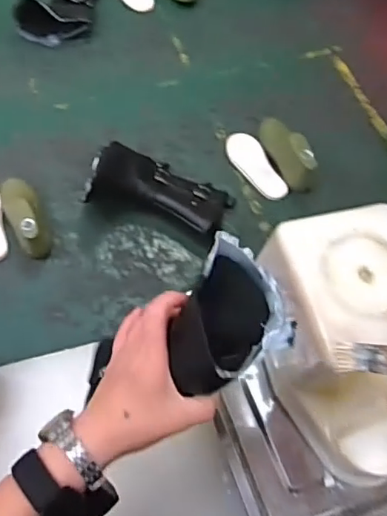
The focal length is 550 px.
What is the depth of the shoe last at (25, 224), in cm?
77.9
